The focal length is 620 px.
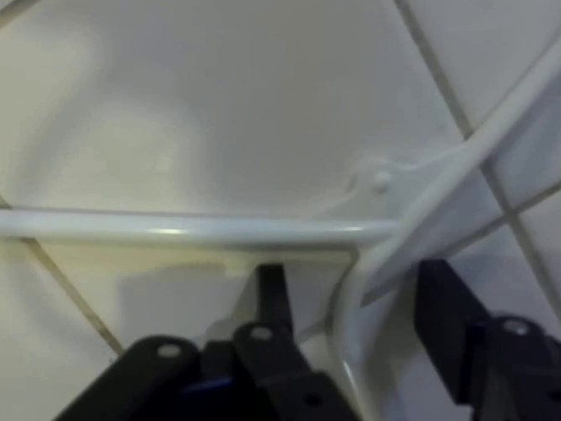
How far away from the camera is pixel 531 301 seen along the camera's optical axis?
179 mm

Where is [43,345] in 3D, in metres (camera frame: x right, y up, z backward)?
(-0.066, -0.038, -0.169)

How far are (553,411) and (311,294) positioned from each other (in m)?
0.083

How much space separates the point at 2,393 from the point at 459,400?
124 mm

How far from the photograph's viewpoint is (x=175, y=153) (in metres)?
0.156

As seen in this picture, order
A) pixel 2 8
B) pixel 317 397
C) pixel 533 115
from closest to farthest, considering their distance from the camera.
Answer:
pixel 317 397 → pixel 2 8 → pixel 533 115

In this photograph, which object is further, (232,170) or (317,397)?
(232,170)

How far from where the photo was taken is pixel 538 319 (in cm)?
18.1

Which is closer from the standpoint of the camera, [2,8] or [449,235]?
[2,8]

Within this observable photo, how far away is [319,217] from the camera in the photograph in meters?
0.165

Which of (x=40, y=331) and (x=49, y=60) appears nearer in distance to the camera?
(x=49, y=60)

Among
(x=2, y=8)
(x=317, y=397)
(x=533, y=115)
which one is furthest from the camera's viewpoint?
(x=533, y=115)

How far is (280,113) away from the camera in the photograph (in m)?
0.156

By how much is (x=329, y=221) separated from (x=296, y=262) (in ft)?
0.048

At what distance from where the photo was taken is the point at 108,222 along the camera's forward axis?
0.158 metres

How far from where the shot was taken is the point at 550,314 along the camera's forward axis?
0.180 m

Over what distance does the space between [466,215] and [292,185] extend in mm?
48

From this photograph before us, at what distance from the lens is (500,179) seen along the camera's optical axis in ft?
0.547

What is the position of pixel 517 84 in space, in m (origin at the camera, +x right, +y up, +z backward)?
(0.059, 0.031, -0.159)

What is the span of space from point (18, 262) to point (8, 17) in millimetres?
62

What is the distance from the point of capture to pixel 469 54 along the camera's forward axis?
0.156 metres

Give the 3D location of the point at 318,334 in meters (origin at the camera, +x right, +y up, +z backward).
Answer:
(0.011, -0.035, -0.176)

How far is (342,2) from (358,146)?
35 mm
